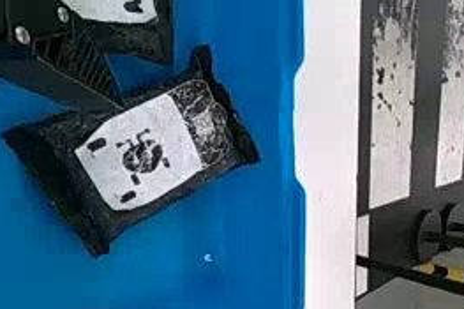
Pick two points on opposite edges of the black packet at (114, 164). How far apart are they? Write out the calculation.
Real size ≈ 12.9 cm
Edges: (48, 195), (232, 109)
Apparent size = √((232 − 48)² + (195 − 109)²) = 203 px
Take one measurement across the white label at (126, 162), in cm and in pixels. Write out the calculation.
Real size ≈ 6.7 cm
Edges: (94, 182), (186, 127)
Apparent size = √((186 − 94)² + (182 − 127)²) = 107 px
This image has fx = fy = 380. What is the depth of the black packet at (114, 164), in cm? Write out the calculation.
Distance from the camera = focal length × real size / apparent size = 380 × 12.9 / 203 = 24.1 cm
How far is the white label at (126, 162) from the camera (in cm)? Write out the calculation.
Distance from the camera = focal length × real size / apparent size = 380 × 6.7 / 107 = 23.8 cm
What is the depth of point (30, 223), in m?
0.229
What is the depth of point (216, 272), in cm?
32.1
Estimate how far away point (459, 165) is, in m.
2.556
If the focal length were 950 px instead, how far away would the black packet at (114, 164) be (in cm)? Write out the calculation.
Distance from the camera = focal length × real size / apparent size = 950 × 12.9 / 203 = 60.4 cm
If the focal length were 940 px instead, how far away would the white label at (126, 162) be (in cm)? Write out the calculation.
Distance from the camera = focal length × real size / apparent size = 940 × 6.7 / 107 = 58.9 cm
